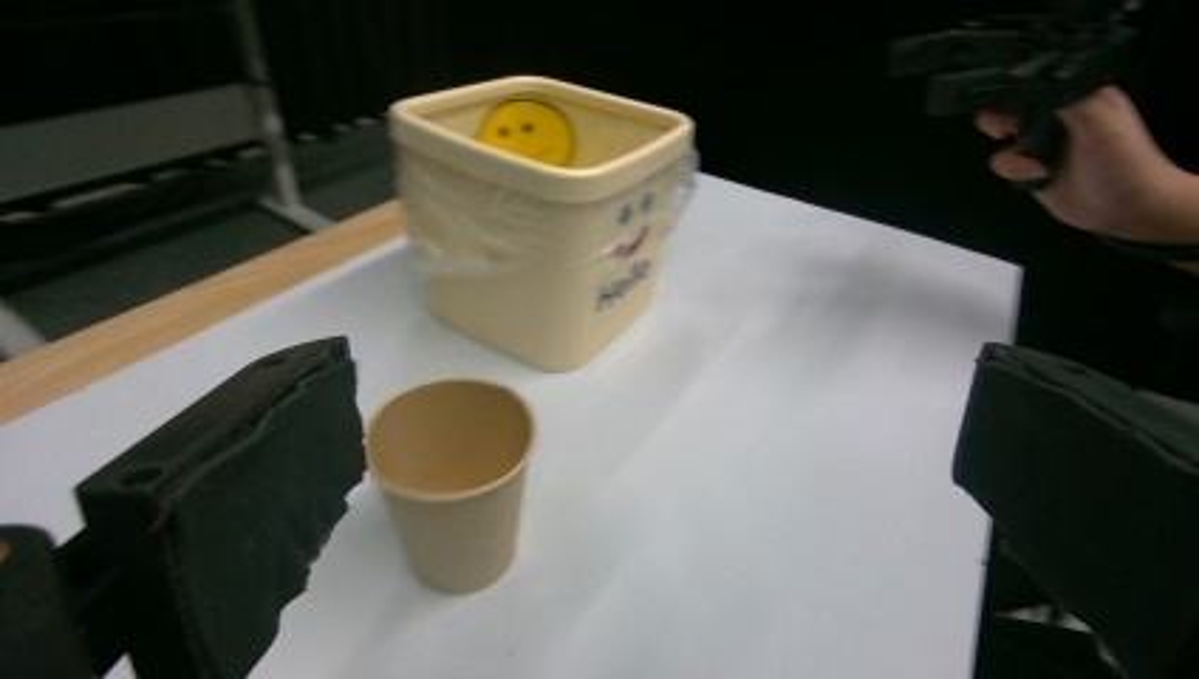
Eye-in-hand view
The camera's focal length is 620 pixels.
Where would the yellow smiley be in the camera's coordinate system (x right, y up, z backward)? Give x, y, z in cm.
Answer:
-5.8, 17.2, -49.3
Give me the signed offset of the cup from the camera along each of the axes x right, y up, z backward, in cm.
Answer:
-7.4, -4.5, -30.3
